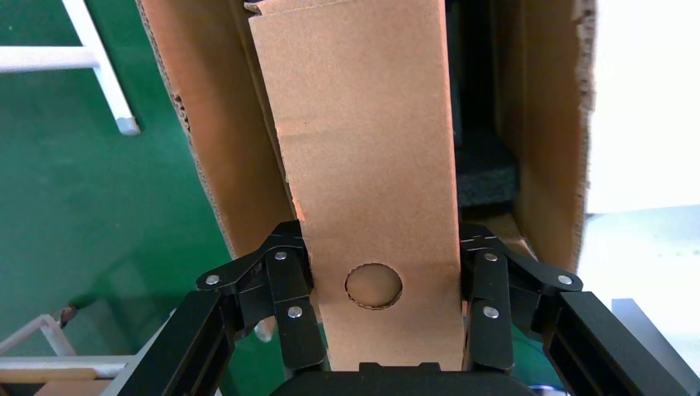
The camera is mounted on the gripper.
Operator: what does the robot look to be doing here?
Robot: The gripper is holding a narrow cardboard box over a larger open carton, either packing it or taking it out.
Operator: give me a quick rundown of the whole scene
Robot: A black two-finger gripper has a brown cardboard box between its fingers, above an open cardboard carton with some dark material inside. The floor is green, with white frame-like parts on the left. There's a bright white surface on the right.
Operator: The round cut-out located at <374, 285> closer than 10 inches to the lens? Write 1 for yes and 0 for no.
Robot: 1
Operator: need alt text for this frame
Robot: Wrist camera view of a black gripper holding a brown cardboard box above an open carton on a green floor.
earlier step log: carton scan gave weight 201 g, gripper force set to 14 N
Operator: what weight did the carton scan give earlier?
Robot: The earlier scan gave a weight of 201 g.
